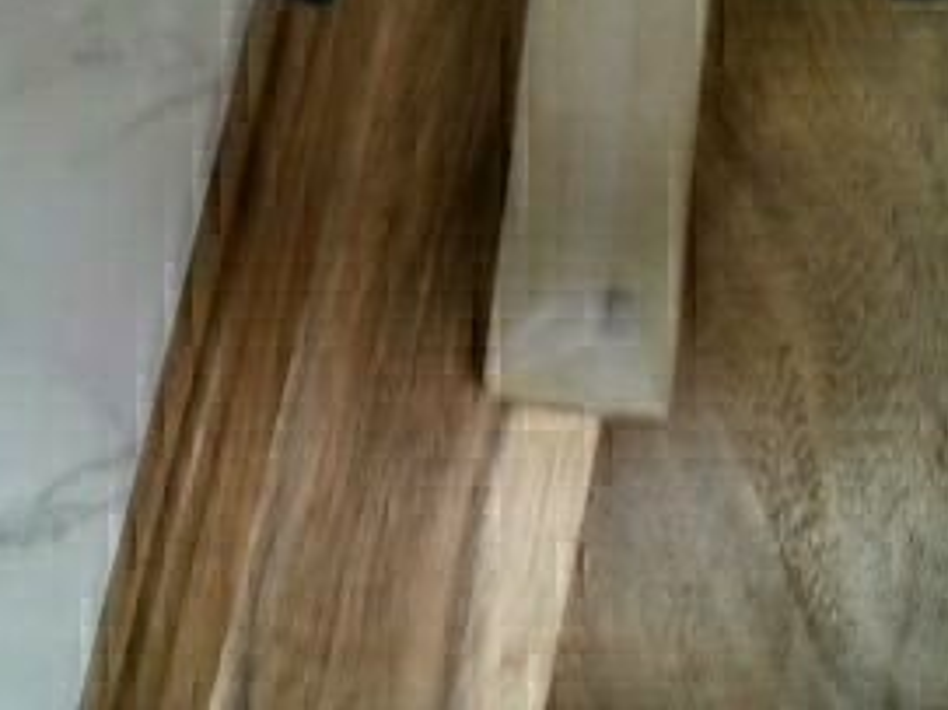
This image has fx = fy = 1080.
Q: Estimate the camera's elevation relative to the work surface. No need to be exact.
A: 0.23 m
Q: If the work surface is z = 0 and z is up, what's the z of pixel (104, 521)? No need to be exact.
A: 0.00 m
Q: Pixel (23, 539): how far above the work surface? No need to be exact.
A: 0.00 m
